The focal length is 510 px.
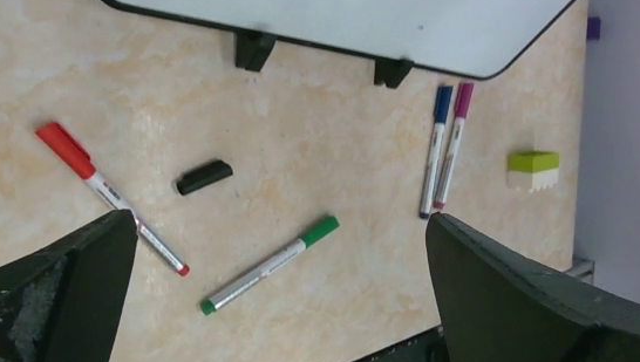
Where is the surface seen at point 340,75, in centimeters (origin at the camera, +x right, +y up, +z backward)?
(1.7, 9.2, -44.3)

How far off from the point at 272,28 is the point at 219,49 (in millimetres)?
42

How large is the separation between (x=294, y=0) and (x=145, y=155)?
0.148 metres

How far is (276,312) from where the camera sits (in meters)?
0.428

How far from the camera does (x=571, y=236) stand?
0.781 meters

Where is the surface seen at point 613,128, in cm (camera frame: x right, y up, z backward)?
(44.0, 8.0, -79.6)

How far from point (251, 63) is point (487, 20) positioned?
0.746 feet

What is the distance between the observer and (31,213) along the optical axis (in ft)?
0.959

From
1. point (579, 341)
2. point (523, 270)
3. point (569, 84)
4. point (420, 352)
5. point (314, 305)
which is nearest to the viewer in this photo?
point (579, 341)

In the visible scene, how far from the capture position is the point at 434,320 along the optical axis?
578 mm

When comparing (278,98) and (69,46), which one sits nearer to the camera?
(69,46)

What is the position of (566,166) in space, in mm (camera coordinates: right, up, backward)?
(348, 21, -749)

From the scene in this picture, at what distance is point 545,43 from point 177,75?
20.41 inches

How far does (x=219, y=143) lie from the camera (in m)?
0.372

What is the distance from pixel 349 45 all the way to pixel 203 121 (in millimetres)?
135

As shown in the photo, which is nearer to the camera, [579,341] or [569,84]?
[579,341]

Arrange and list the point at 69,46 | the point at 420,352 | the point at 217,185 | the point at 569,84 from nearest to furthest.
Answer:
the point at 69,46
the point at 217,185
the point at 420,352
the point at 569,84

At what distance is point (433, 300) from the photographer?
57.1 cm

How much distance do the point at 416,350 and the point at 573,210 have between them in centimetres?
37.4

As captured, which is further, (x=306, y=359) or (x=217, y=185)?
(x=306, y=359)

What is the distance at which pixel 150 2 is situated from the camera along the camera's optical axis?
29.9 centimetres

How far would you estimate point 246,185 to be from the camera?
1.289 ft

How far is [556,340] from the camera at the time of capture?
0.275ft
